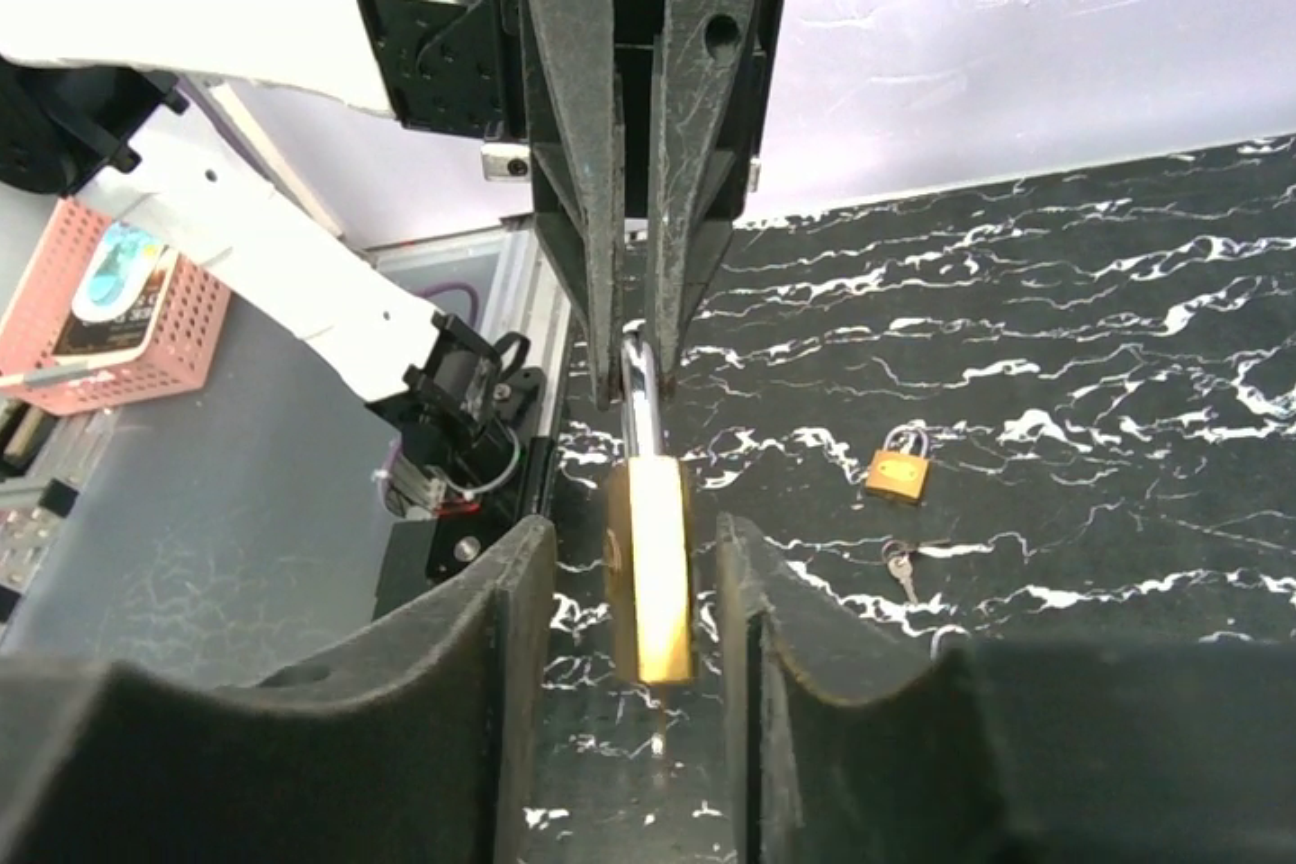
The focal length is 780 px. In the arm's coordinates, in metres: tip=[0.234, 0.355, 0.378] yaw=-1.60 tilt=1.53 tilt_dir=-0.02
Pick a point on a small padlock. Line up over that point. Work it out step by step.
Small padlock: at (899, 468)
Spot straight below the gripper: (633, 532)
Error right in the image ~ 0.084 m
Error up in the image ~ 0.230 m
Image right, in the arm's axes = (cos(yaw), sin(yaw)) = (cos(-1.60), sin(-1.60)) = (-0.029, -1.000)
Image up, in the arm's axes = (-sin(yaw), cos(yaw)) = (1.000, -0.029)
Move = error right * image right + error up * image up = 0.084 * (-0.029, -1.000) + 0.230 * (1.000, -0.029) = (0.228, -0.091) m
Goal = tip + move = (0.234, 0.355) + (0.228, -0.091) = (0.462, 0.264) m
Length of the move = sqrt(0.228**2 + (-0.091)**2) = 0.245 m
Lined up already (within 0.02 m)? 0.245 >= 0.02, so no
